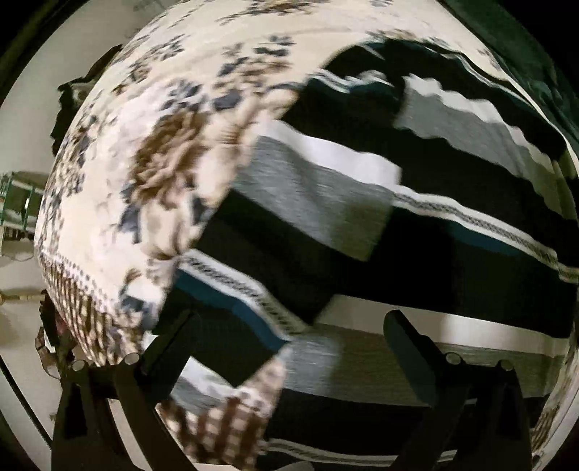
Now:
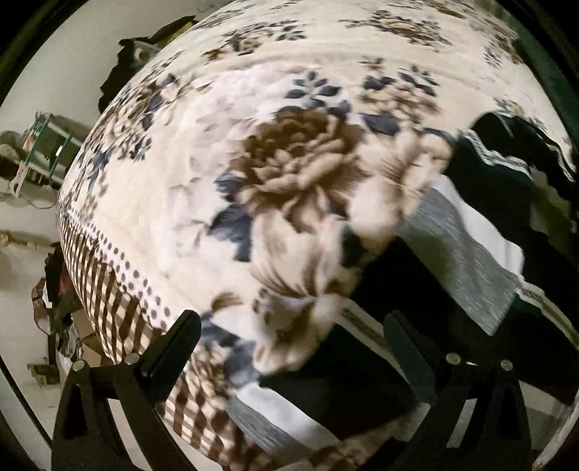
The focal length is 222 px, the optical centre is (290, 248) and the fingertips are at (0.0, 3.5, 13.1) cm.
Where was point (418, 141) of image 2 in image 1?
[258, 101]
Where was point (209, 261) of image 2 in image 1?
[121, 250]
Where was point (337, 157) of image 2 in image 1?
[187, 143]
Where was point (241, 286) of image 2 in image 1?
[138, 261]
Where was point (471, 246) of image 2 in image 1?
[314, 173]
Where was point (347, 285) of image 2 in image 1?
[196, 239]
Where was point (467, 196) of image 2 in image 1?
[311, 129]
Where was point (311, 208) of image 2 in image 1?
[174, 189]
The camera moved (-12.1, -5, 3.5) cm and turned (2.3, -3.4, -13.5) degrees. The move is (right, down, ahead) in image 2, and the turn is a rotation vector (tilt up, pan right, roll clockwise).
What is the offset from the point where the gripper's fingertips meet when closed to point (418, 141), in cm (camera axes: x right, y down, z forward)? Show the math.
In image 1: (258, 101)
Lens distortion: too large to triangulate
Depth by eye ≈ 18.7 cm
Right of the camera ≈ 13.7 cm
Down from the camera ≈ -11.4 cm
Offset = (right, down, depth) − fingertips = (13.7, -11.4, 18.7) − (0.0, 3.5, 13.1) = (13.7, -14.9, 5.6) cm
Would the fingertips close on that exact spot? no
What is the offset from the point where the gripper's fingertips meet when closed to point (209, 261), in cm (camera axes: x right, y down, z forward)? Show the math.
In image 1: (121, 250)
Lens distortion: too large to triangulate
Depth by eye ≈ 20.1 cm
Right of the camera ≈ -7.6 cm
Down from the camera ≈ 1.3 cm
Offset = (right, down, depth) − fingertips = (-7.6, 1.3, 20.1) − (0.0, 3.5, 13.1) = (-7.6, -2.2, 7.0) cm
Would the fingertips close on that exact spot? no
